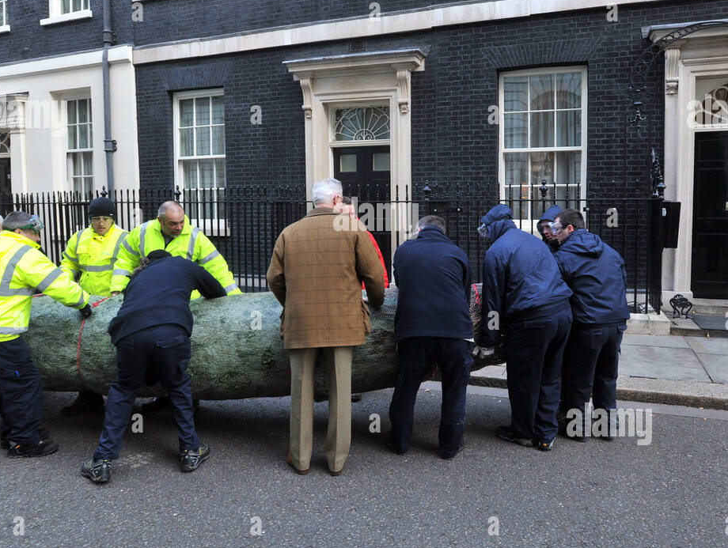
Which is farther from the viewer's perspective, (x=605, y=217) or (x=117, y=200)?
(x=117, y=200)

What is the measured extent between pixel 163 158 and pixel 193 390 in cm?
787

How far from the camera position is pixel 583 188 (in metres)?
8.78

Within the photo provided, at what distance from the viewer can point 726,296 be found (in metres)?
8.44

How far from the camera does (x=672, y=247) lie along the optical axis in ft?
25.2

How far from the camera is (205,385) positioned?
451 centimetres

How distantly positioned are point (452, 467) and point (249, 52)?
852 centimetres

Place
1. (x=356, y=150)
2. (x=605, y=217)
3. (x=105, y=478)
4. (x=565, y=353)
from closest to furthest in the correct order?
(x=105, y=478)
(x=565, y=353)
(x=605, y=217)
(x=356, y=150)

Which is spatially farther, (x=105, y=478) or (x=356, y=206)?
(x=356, y=206)

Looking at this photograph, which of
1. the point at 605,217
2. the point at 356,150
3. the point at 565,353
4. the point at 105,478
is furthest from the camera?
the point at 356,150

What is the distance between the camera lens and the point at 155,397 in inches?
214

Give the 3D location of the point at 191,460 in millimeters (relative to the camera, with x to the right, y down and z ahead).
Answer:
(-1114, 1208, 4146)

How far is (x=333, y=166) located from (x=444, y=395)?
6.61 m

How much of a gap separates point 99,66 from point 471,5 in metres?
7.14

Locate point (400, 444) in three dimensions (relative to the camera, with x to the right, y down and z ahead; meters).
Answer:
(0.26, 1.19, 4.42)

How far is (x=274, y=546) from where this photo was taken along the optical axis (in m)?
3.22

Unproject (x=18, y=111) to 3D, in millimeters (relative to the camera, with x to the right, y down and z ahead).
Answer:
(-6937, -3268, 12707)

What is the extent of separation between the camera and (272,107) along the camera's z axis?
10483 mm

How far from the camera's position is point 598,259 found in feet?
15.1

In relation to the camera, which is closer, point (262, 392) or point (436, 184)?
point (262, 392)

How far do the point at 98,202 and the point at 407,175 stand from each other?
17.0 feet

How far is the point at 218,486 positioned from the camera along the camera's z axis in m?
3.93

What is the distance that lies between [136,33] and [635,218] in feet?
30.3
